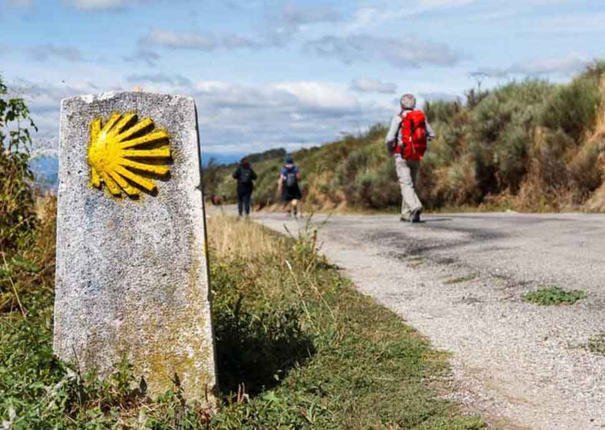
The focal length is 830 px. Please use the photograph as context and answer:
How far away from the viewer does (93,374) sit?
423 cm

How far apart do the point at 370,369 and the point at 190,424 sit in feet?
4.93

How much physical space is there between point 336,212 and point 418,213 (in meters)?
11.7

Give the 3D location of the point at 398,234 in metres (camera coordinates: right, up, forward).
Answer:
(1.43, -0.28, 12.38)

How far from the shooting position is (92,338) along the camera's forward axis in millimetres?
4281

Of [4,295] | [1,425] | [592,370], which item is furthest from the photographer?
[4,295]

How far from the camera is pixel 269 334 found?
5719 millimetres

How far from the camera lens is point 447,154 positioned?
71.2ft

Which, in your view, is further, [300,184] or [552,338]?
[300,184]

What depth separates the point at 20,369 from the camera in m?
4.42

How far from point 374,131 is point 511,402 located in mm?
27378

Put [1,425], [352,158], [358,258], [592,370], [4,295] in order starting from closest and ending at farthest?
1. [1,425]
2. [592,370]
3. [4,295]
4. [358,258]
5. [352,158]

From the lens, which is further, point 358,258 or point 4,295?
point 358,258

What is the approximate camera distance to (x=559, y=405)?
4496 millimetres

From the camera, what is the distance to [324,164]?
8.41 metres

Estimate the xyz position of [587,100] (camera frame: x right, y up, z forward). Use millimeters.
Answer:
(6199, 2492, 18172)

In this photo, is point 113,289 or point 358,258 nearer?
point 113,289

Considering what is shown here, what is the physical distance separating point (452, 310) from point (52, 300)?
11.2 feet

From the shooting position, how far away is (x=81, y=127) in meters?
4.31

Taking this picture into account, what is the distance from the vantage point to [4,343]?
520 centimetres

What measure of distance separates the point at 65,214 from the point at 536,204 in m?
15.1

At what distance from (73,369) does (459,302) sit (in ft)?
13.4

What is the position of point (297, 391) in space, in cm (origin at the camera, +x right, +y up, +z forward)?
(-3, -100, 474)
